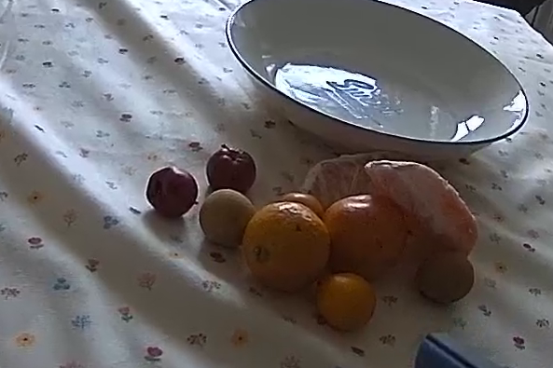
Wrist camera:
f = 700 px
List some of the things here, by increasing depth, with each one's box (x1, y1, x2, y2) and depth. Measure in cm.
1. orange fruit: [316, 274, 376, 333]; 28.8 cm
2. orange fruit: [242, 201, 329, 292]; 29.3 cm
3. orange fruit: [324, 194, 409, 279]; 30.4 cm

